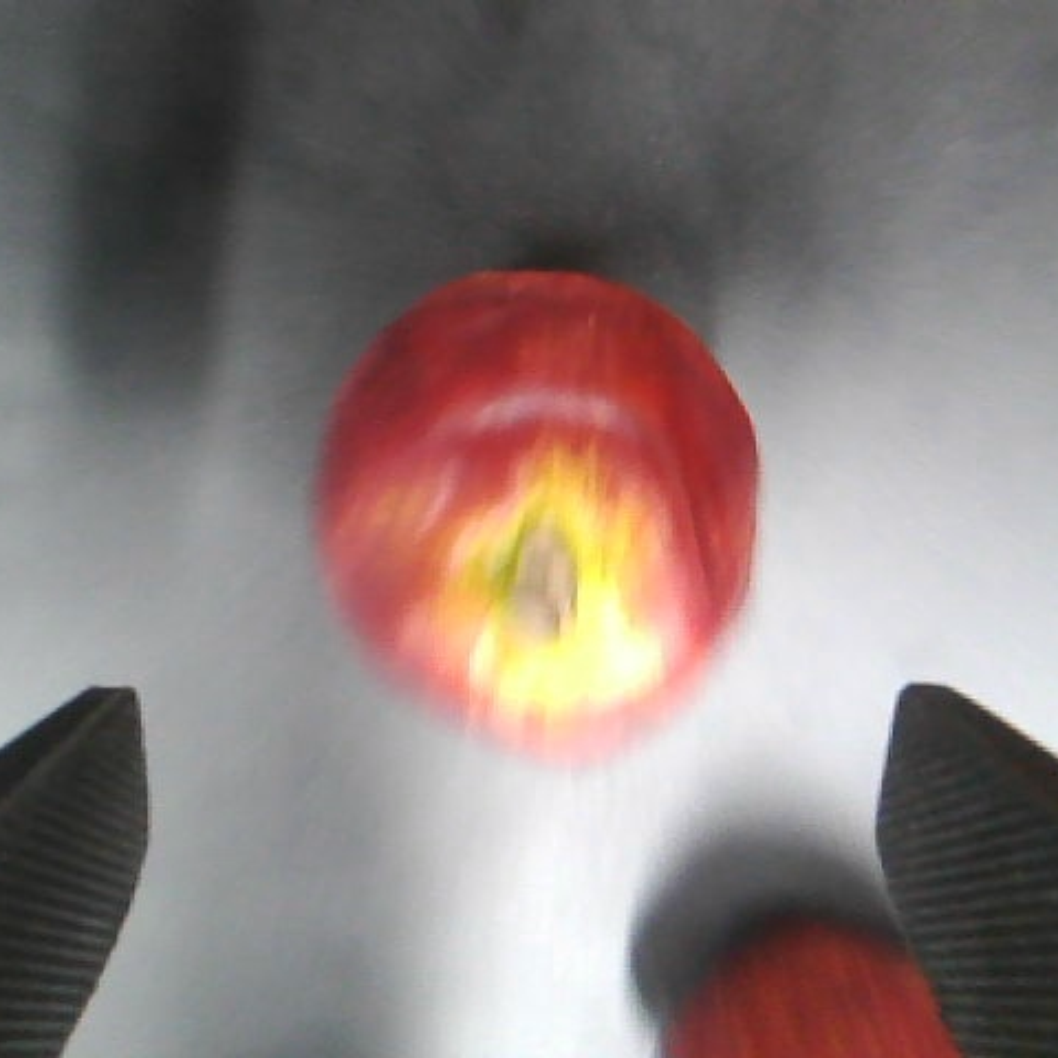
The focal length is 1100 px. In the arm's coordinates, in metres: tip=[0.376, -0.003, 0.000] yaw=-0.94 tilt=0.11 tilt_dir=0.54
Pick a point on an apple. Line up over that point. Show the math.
Apple: at (541, 472)
Where the gripper would land: (509, 684)
Error right in the picture: about 0.004 m
Error up in the picture: about 0.027 m
Picture right, in the arm's axes = (cos(yaw), sin(yaw)) = (cos(-0.94), sin(-0.94)) = (0.590, -0.808)
Picture up, in the arm's axes = (-sin(yaw), cos(yaw)) = (0.808, 0.590)
Move = error right * picture right + error up * picture up = 0.004 * (0.590, -0.808) + 0.027 * (0.808, 0.590) = (0.024, 0.013) m
New position = tip + move = (0.376, -0.003) + (0.024, 0.013) = (0.400, 0.010) m
Distance to move = sqrt(0.024^2 + 0.013^2) = 0.027 m
Lined up before the move (within 0.02 m)? 0.027 >= 0.02, so no
